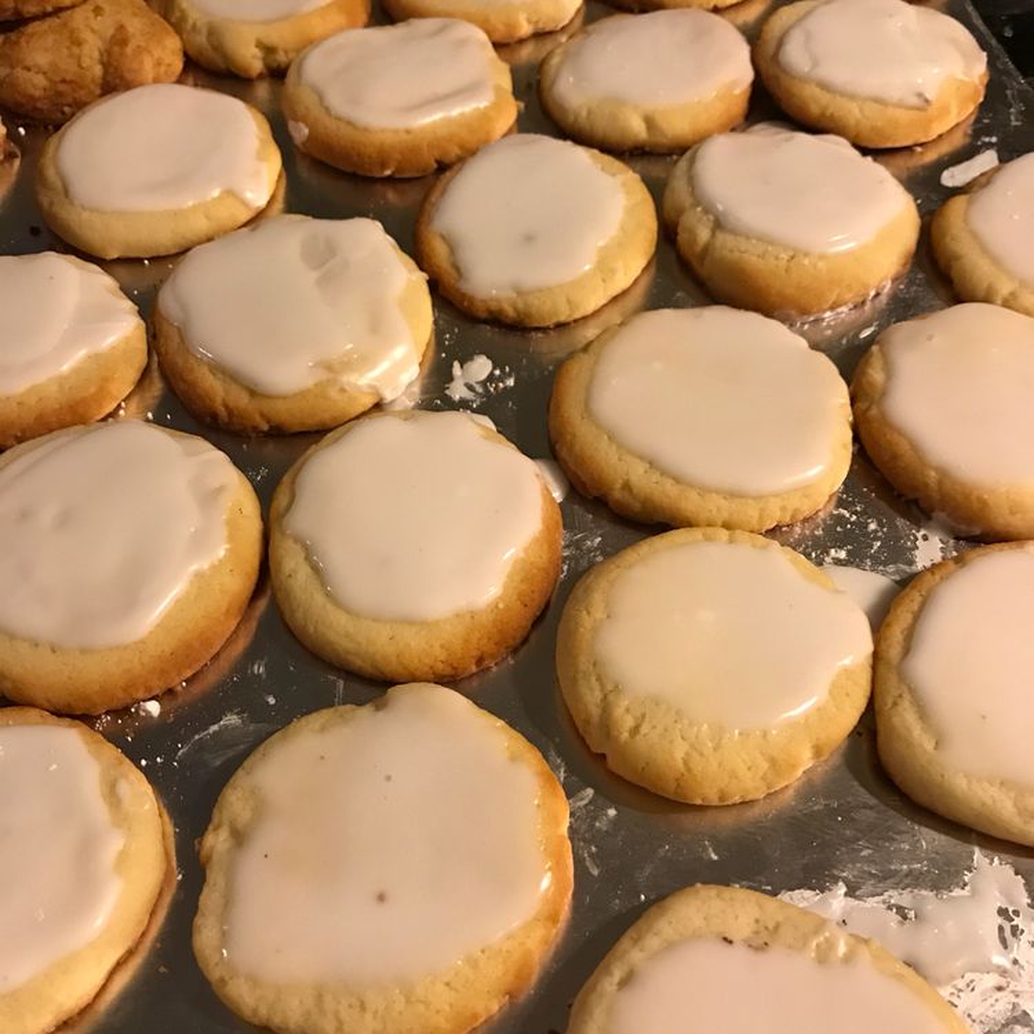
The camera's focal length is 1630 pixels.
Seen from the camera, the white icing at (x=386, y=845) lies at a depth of 293 mm.
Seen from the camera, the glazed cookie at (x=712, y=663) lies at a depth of 310 mm.
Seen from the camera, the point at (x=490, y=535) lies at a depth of 325 mm.
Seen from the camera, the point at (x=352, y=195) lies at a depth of 405 mm.
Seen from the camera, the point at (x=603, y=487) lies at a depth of 342 mm.
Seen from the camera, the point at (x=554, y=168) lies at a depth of 388 mm.
